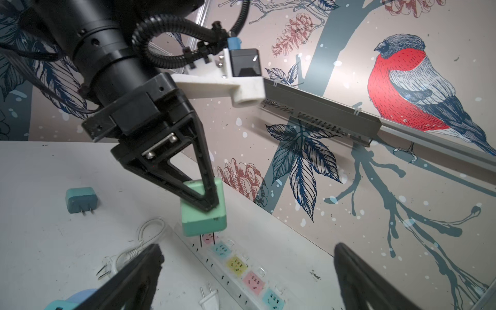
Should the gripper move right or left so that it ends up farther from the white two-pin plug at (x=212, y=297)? right
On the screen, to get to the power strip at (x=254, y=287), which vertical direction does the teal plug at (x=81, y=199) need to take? down
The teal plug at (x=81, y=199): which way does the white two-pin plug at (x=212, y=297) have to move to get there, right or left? left
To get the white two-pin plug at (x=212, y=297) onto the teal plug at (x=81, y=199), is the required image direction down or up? up
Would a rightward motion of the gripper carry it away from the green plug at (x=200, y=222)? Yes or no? yes
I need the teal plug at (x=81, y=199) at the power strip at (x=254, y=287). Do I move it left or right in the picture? right
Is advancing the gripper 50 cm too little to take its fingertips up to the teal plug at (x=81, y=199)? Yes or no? no
